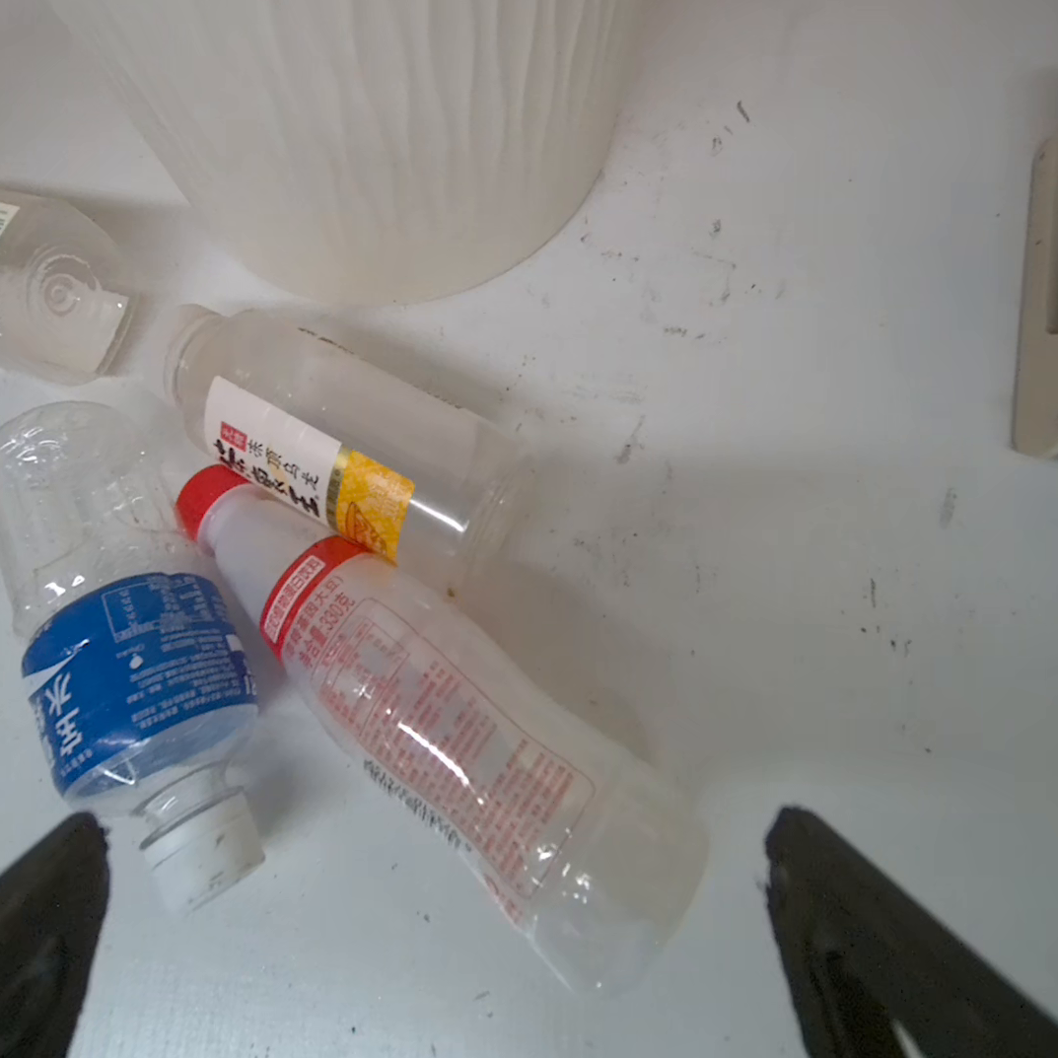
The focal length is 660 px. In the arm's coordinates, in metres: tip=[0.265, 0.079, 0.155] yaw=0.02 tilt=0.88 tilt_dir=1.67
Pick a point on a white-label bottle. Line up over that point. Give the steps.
White-label bottle: at (576, 832)
Spot straight below the gripper: (463, 816)
Error right in the image ≈ 0.029 m
Error up in the image ≈ -0.004 m
Image right, in the arm's axes = (cos(yaw), sin(yaw)) = (cos(0.02), sin(0.02)) = (1.000, 0.020)
Image up, in the arm's axes = (-sin(yaw), cos(yaw)) = (-0.020, 1.000)
Move = error right × image right + error up × image up = 0.029 × (1.000, 0.020) + (-0.004) × (-0.020, 1.000) = (0.029, -0.003) m
New position = tip + move = (0.265, 0.079) + (0.029, -0.003) = (0.294, 0.076) m
Length of the move = √(0.029² + (-0.003)²) = 0.029 m
Lined up already (within 0.02 m)? 0.029 ≥ 0.02, so no
